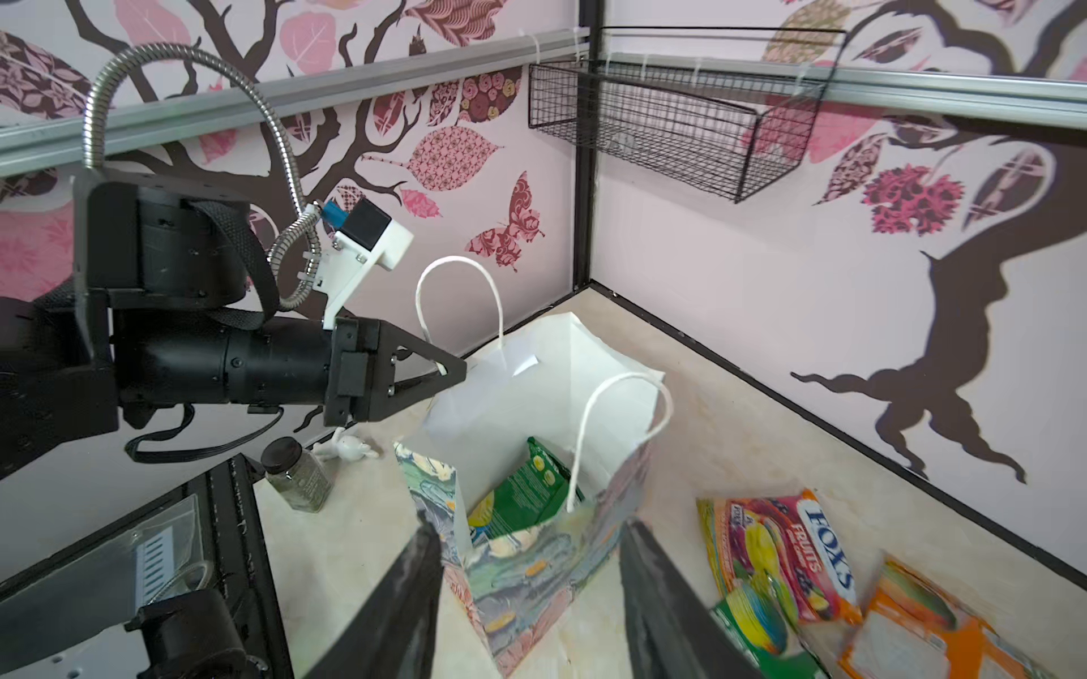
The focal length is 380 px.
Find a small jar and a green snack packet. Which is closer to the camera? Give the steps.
Small jar: pixel (298, 473), depth ≈ 48.1 cm
Green snack packet: pixel (521, 494), depth ≈ 43.7 cm
Compare the depths: 43.7 < 48.1
Answer: green snack packet
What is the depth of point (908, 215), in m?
0.449
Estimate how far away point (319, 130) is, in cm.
48.1
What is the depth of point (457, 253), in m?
0.694
